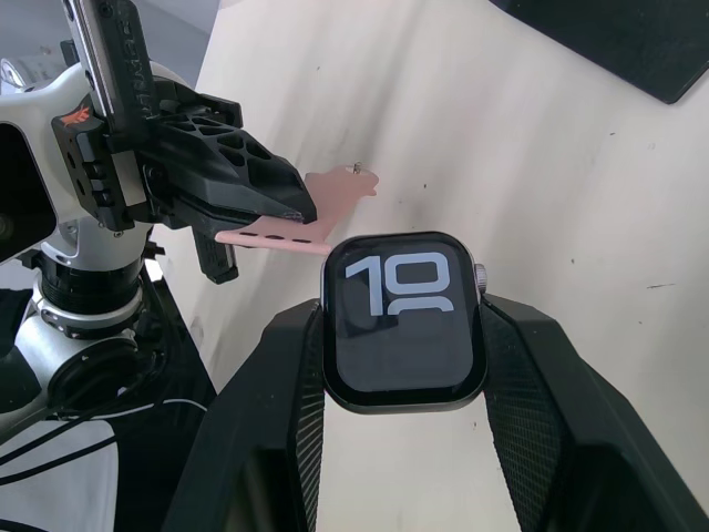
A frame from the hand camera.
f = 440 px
What's the camera depth reading for the spot at pixel <374, 392> in millimetres? Digits only.
Answer:
89
How do the pink strap near <335, 196> and the watch near <403, 321> compare, which is closer to the camera?
Answer:
watch
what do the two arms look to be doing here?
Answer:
Probably fitting a strap to a watch
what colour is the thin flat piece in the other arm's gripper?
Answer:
Pale pink
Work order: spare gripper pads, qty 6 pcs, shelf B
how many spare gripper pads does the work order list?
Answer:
It lists 6 pcs.
Which of these is closer to the viewer: the spot at pixel <102, 262> or the spot at pixel <391, 386>?
Answer:
spot at pixel <391, 386>
I'm trying to tell which is farther from the camera, the spot at pixel <472, 69> or the spot at pixel <305, 112>.
Answer:
spot at pixel <305, 112>
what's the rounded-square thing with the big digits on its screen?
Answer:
It's a smartwatch.
